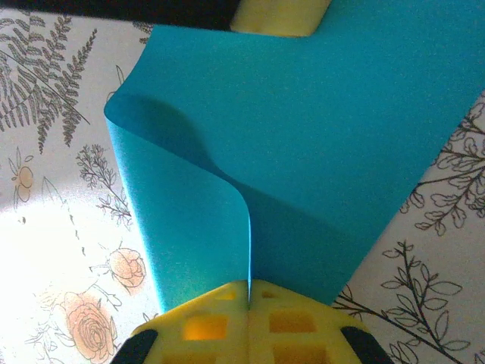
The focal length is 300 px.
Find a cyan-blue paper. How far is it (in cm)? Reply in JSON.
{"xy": [278, 149], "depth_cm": 8.6}
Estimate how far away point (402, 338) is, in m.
0.078
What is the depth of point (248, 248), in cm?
9.1
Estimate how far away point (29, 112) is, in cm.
13.7
